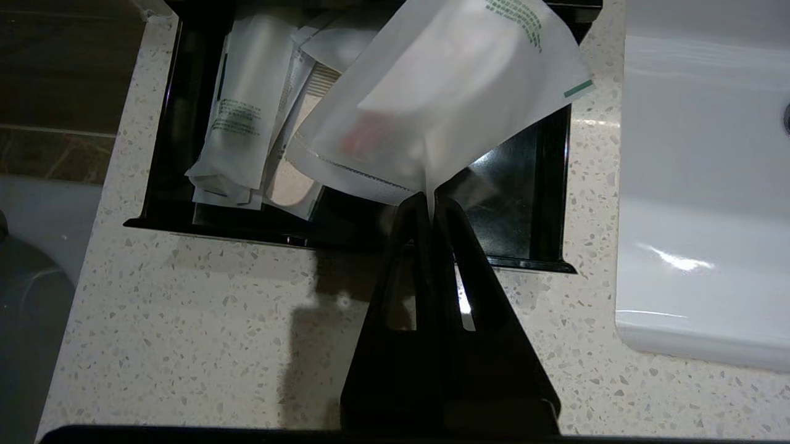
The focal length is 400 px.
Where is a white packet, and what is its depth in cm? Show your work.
Pixel: (239, 136)
Opposite edges: (221, 90), (279, 108)
Apparent span = sqrt((279 - 221)^2 + (108 - 90)^2) = 61 px
Real span ≈ 2.9 cm
Depth = focal length * real span / apparent span = 400 * 2.9 / 61 = 19.0 cm
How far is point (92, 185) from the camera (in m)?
0.517
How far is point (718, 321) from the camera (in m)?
0.330
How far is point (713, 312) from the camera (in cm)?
33.3
